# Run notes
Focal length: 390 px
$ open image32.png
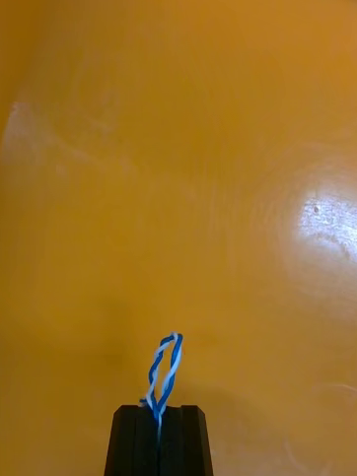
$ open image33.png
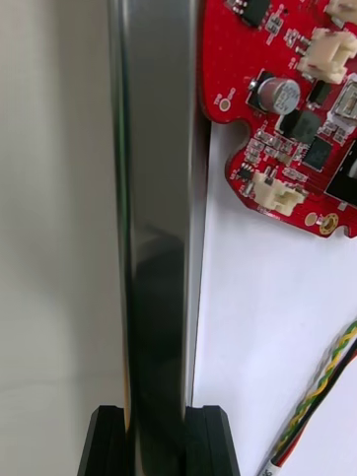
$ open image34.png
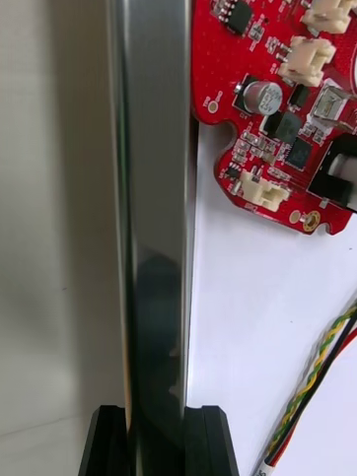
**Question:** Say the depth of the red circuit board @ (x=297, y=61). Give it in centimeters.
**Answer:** 10.1 cm

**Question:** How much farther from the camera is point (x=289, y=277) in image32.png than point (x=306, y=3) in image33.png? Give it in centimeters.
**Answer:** 2.9 cm

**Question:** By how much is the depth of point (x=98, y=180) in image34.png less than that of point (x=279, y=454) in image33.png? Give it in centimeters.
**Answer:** 8.0 cm

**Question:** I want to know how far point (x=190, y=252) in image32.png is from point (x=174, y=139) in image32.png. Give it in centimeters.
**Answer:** 3.5 cm

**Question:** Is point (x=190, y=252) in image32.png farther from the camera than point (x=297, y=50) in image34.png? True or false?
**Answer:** true

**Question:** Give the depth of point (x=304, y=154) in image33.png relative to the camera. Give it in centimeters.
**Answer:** 11.4 cm

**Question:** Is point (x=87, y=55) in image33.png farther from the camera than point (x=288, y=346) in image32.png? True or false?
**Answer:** false

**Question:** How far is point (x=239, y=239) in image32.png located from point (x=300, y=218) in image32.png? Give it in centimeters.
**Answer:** 2.1 cm

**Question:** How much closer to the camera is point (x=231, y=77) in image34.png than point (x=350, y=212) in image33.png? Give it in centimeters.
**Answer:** 3.0 cm

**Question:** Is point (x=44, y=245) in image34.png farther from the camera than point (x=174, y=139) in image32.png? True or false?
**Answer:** false

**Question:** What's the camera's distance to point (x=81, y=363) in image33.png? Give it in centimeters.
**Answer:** 13.2 cm

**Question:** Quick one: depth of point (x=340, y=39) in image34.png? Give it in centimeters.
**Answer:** 10.4 cm

